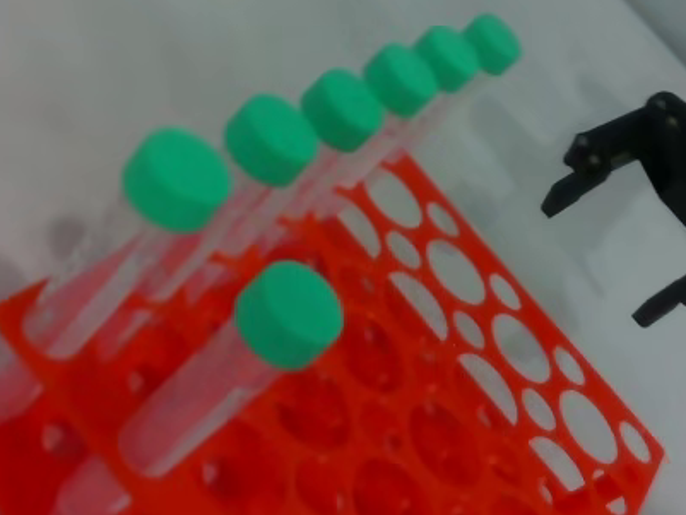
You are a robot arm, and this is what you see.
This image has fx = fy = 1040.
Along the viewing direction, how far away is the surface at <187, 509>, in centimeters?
About 24.9 cm.
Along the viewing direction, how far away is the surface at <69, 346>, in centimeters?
About 24.6 cm.
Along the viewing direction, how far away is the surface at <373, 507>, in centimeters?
About 29.6 cm.
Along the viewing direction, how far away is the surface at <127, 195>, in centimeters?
About 21.2 cm.
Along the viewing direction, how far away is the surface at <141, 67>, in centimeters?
About 42.4 cm.
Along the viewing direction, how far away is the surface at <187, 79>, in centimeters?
About 44.0 cm.
